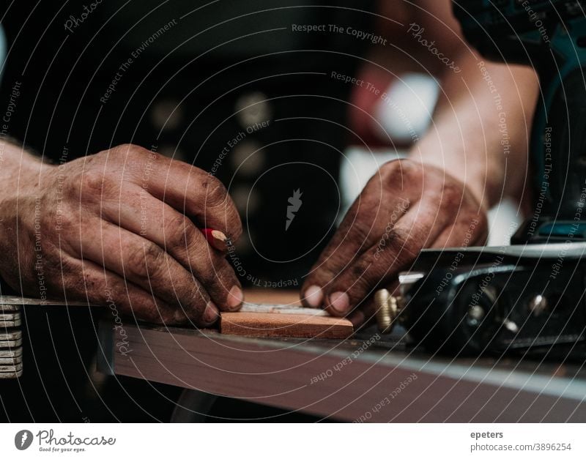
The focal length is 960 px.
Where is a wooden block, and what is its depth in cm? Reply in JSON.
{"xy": [284, 326], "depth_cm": 52.7}
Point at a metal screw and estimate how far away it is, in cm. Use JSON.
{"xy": [386, 310], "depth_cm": 51.1}
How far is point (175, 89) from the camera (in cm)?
67.3
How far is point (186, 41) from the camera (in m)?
0.67
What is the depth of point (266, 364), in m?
0.47
